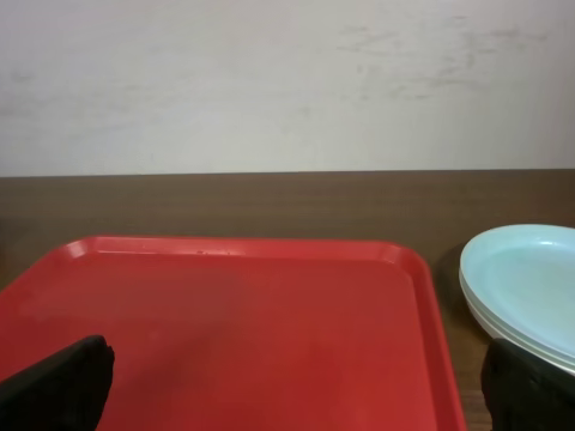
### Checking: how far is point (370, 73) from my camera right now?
54.3 centimetres

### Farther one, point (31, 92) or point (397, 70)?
point (31, 92)

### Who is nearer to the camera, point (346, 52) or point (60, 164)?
point (346, 52)

